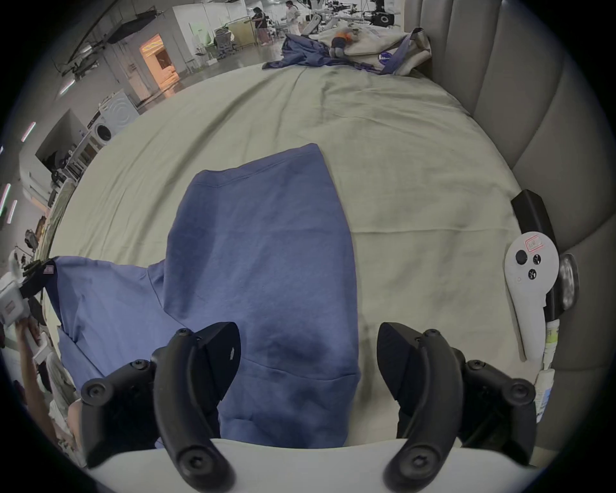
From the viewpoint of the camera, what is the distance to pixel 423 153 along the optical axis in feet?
0.549

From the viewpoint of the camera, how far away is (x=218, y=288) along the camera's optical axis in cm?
13.1

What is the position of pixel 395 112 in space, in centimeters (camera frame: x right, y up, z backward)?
(13.0, 20.0, -20.4)

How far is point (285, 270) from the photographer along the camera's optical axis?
0.127 metres

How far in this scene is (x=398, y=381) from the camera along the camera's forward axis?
0.229ft

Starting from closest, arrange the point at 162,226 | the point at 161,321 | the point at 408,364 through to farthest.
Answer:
the point at 408,364 < the point at 161,321 < the point at 162,226

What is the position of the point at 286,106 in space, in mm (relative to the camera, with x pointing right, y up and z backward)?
(-33, 224, -234)

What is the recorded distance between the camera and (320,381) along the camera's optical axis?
0.103m

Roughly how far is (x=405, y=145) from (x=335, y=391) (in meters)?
0.250

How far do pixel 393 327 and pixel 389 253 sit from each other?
60 millimetres

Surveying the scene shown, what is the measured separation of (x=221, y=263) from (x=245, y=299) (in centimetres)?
3.7

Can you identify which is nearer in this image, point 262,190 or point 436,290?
point 436,290

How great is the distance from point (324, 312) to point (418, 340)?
0.065 meters

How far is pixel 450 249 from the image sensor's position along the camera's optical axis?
0.413ft

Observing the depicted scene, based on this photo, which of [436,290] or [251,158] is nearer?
[436,290]

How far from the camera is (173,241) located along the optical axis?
13.7cm

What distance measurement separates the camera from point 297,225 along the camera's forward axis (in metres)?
0.139

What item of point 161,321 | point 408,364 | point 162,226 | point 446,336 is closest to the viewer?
point 408,364

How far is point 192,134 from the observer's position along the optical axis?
0.246m

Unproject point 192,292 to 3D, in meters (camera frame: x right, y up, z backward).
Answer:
(-0.098, -0.039, -0.133)

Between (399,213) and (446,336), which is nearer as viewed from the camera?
(446,336)

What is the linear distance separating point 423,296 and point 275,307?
110 mm

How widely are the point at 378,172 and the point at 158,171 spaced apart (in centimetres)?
32.7
